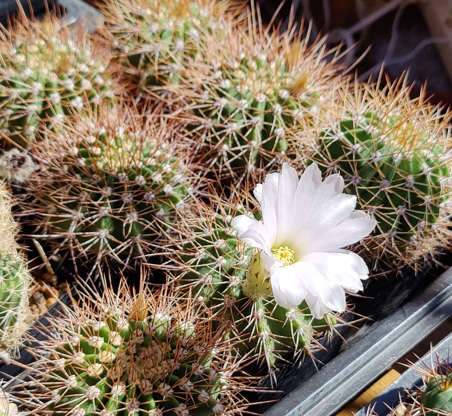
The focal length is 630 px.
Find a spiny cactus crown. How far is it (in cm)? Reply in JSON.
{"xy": [109, 186], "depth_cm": 24.5}
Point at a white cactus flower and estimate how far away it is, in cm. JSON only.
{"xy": [307, 239], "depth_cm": 19.0}
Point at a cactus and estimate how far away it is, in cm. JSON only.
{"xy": [251, 97], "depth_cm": 26.0}
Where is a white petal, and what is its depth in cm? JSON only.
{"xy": [285, 204], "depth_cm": 18.7}
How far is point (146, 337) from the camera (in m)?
0.211
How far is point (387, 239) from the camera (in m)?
0.242
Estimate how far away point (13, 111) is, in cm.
25.8
